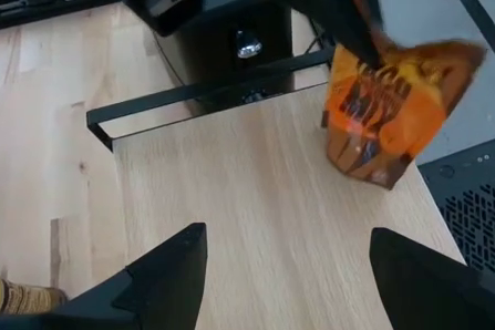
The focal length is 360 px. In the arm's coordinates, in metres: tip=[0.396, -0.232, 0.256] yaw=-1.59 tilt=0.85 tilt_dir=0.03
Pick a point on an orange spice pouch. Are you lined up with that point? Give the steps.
Orange spice pouch: at (394, 110)
Spot straight below the gripper: (288, 302)
Offset right in the picture ≈ 0.055 m
Offset up in the picture ≈ 0.080 m
Picture right, in the arm's axes = (cos(yaw), sin(yaw)) = (cos(-1.59), sin(-1.59)) = (-0.019, -1.000)
Picture up, in the arm's axes = (-sin(yaw), cos(yaw)) = (1.000, -0.019)
Move = offset right · picture right + offset up · picture up = 0.055 · (-0.019, -1.000) + 0.080 · (1.000, -0.019) = (0.079, -0.057) m
Goal = tip + move = (0.396, -0.232) + (0.079, -0.057) = (0.475, -0.289) m
Distance to move = √(0.079² + (-0.057)²) = 0.097 m
Lined up (within 0.02 m)? 0.097 ≥ 0.02, so no
